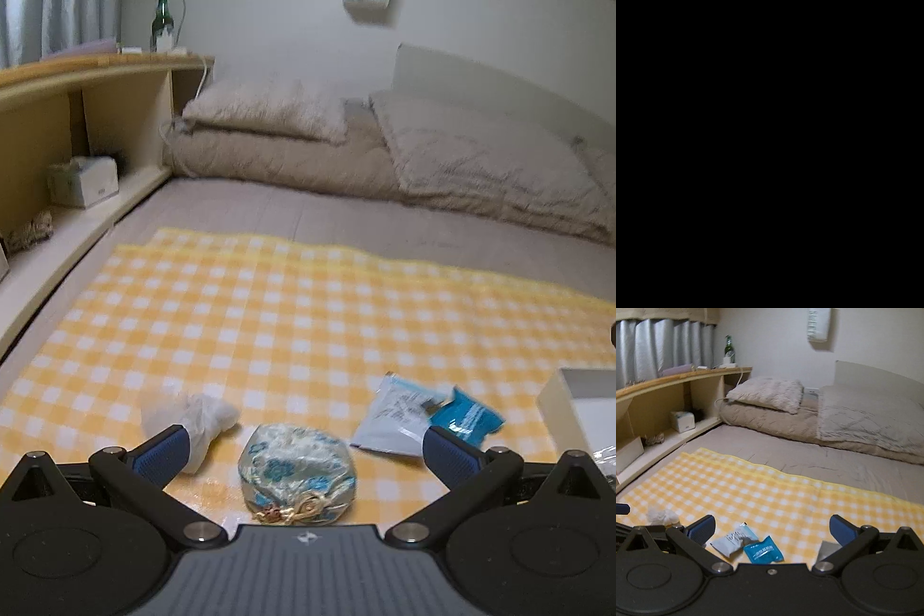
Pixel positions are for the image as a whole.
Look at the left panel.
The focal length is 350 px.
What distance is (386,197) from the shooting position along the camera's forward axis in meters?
0.769

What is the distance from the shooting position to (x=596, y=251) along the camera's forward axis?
0.734m

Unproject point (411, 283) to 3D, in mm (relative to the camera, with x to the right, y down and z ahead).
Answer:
(153, -38, 505)

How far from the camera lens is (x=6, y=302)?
1.112 ft

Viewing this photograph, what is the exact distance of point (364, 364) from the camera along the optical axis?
37.3cm

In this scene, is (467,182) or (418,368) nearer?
(418,368)

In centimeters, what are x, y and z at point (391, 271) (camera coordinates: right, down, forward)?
(12.5, -5.6, 52.6)

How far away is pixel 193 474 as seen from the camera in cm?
24.2

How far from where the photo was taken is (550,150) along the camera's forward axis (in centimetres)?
80.5

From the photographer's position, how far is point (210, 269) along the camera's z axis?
470 millimetres

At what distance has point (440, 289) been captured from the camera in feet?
1.619

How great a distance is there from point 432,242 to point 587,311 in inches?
12.77

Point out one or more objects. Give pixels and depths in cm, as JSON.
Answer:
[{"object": "bed", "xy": [288, 213], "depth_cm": 65.5}, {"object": "yellow checked cloth", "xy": [260, 323], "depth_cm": 40.1}, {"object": "flowered pouch", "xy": [298, 469], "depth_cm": 22.2}]

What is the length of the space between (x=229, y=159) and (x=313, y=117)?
0.219m

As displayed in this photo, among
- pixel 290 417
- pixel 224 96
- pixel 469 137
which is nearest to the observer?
pixel 290 417

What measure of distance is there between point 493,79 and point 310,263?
1.020 meters

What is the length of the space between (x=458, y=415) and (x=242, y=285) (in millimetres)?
301

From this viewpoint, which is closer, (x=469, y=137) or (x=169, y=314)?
(x=169, y=314)
